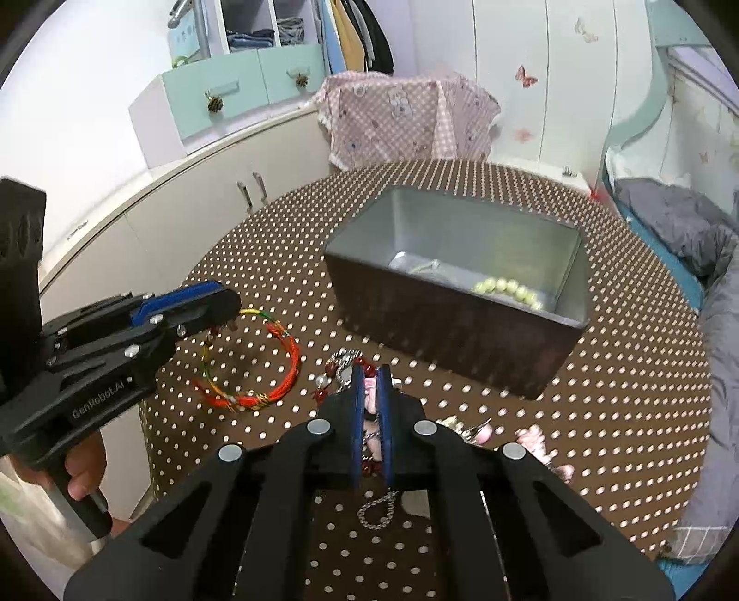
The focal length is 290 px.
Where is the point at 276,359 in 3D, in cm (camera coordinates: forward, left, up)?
(18.6, 6.2, -3.9)

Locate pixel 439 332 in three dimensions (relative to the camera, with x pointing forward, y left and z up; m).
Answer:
(0.144, -0.037, -0.016)

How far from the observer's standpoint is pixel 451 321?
133 mm

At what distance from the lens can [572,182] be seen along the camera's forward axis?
1.026m

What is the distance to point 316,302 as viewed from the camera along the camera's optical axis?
0.219m

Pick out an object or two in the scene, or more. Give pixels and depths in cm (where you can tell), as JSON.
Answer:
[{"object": "chain bracelet", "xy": [370, 432]}, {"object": "tin box", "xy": [462, 259], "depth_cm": 21.3}]

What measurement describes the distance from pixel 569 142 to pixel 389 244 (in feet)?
5.142

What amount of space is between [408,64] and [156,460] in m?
1.721

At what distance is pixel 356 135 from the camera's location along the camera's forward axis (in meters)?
0.958

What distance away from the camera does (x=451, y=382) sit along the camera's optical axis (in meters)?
0.158

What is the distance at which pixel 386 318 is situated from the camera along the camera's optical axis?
6.34 inches

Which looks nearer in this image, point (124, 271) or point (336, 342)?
point (336, 342)

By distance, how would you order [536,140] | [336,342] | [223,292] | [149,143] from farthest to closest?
[536,140] → [149,143] → [336,342] → [223,292]

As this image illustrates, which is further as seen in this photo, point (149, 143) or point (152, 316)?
point (149, 143)

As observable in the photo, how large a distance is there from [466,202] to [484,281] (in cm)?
6.2

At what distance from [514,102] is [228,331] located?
1.629 m

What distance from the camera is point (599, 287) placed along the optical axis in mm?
190

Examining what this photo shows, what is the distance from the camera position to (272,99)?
78.2 cm
